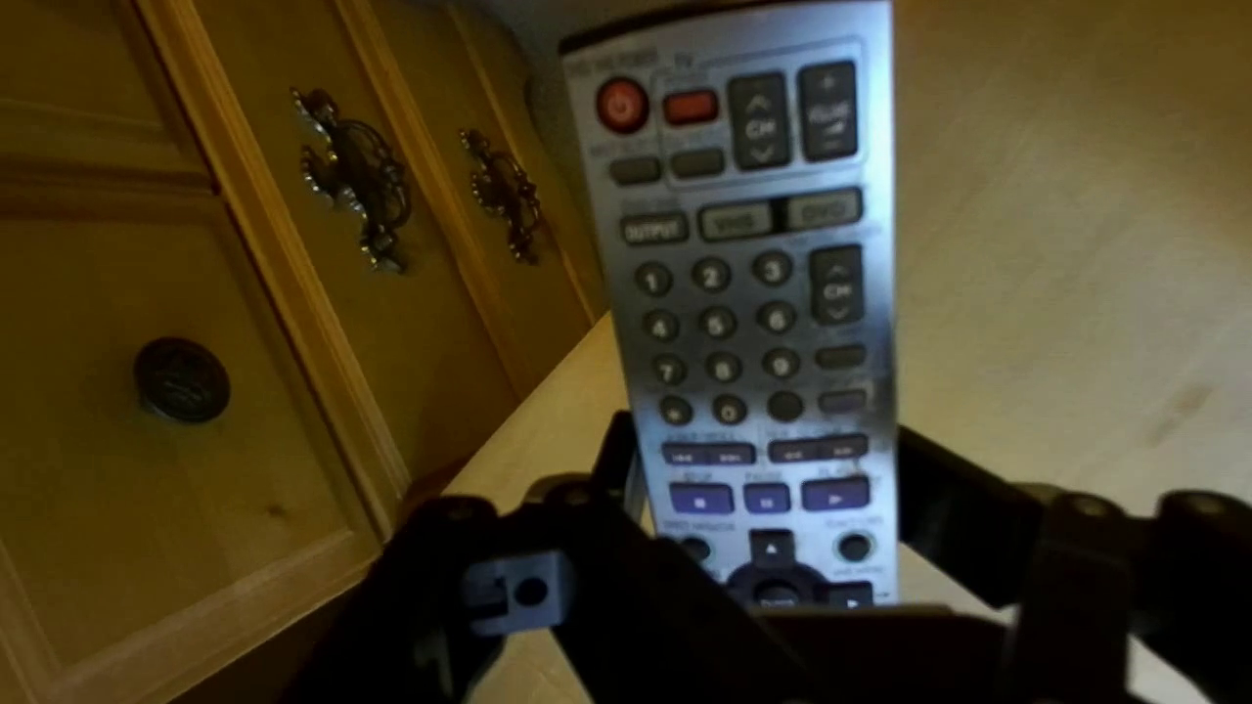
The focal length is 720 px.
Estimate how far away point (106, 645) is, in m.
0.215
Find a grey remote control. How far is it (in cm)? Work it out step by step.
Pixel: (743, 322)
Edges: (611, 307), (894, 302)
Span in the image = sqrt((894 - 611)**2 + (307 - 302)**2) = 283 px
Physical span ~ 5.1 cm
Depth = focal length * physical span / span in the image = 720 * 5.1 / 283 = 13.0 cm
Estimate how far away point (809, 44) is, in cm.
11.1
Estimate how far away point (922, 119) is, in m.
0.229
